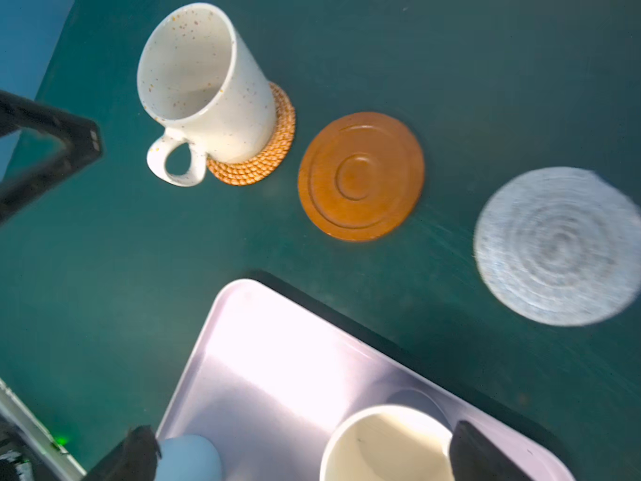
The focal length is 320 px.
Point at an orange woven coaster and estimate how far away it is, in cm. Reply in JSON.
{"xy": [235, 173], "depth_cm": 32.5}
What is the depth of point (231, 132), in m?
0.259
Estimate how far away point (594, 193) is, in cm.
22.9
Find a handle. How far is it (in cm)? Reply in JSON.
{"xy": [172, 140], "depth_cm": 24.7}
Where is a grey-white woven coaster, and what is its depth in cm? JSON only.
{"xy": [562, 242], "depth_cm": 23.1}
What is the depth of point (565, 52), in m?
0.247
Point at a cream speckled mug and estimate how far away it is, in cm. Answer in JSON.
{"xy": [188, 75], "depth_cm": 27.3}
